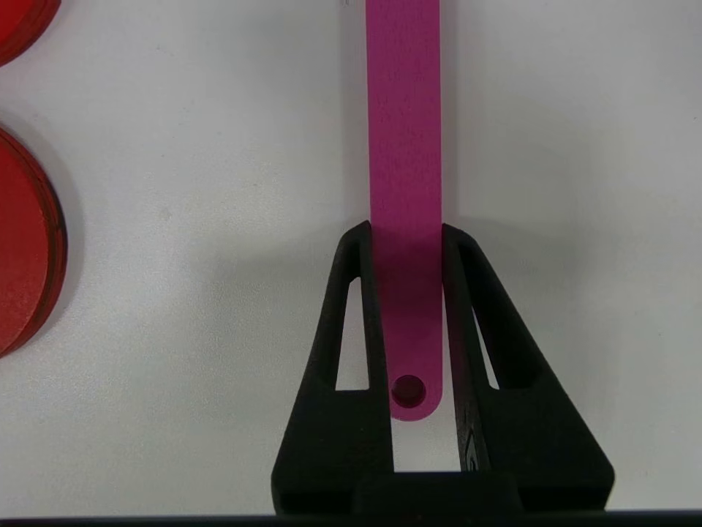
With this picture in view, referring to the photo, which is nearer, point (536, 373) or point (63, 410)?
point (536, 373)

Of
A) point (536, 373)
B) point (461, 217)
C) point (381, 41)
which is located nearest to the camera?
point (536, 373)

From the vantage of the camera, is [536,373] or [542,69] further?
[542,69]

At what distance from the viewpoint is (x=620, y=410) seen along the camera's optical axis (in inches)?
4.99

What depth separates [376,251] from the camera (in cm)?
11.3

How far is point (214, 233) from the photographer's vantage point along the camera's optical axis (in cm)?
12.8

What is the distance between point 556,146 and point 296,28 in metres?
0.074

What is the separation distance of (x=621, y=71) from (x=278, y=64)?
0.089 meters

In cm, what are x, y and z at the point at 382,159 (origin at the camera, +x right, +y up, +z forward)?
(0.7, 2.4, 10.8)

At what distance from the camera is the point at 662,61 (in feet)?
0.382

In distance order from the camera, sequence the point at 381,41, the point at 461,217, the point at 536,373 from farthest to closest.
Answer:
the point at 461,217
the point at 381,41
the point at 536,373

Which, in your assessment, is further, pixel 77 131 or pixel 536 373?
pixel 77 131

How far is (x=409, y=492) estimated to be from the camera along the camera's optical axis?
58 mm

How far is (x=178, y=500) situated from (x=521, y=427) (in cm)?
10.8

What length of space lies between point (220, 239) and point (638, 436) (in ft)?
0.418

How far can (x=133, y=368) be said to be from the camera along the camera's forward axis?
133mm

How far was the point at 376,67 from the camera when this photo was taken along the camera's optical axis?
0.341ft

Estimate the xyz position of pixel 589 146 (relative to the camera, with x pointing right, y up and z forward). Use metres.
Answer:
(0.062, 0.031, 0.120)

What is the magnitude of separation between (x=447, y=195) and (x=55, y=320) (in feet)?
0.367

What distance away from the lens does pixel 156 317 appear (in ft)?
0.429

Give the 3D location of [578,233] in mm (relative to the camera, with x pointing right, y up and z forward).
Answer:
(61, 8, 122)

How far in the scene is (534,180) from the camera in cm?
12.1

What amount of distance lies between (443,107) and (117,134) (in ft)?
0.282
